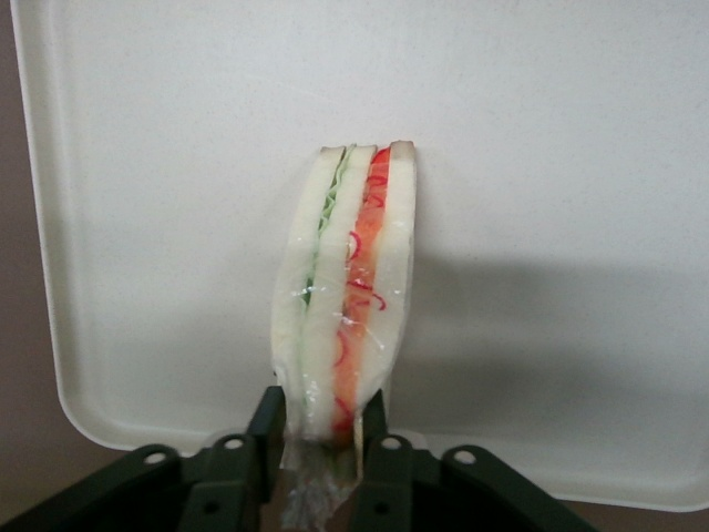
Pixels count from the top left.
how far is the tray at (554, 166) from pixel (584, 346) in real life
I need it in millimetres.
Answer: Going straight from pixel (584, 346) to the tray at (554, 166) covers 94 mm.
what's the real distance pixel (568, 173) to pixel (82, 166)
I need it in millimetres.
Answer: Taking depth into account, pixel (568, 173) and pixel (82, 166) are 247 mm apart.
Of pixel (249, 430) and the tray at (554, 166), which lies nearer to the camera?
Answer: Out of pixel (249, 430) and the tray at (554, 166), closest to the camera is pixel (249, 430).
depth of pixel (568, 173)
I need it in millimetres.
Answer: The z-distance from the camera to pixel (568, 173) is 203 mm.
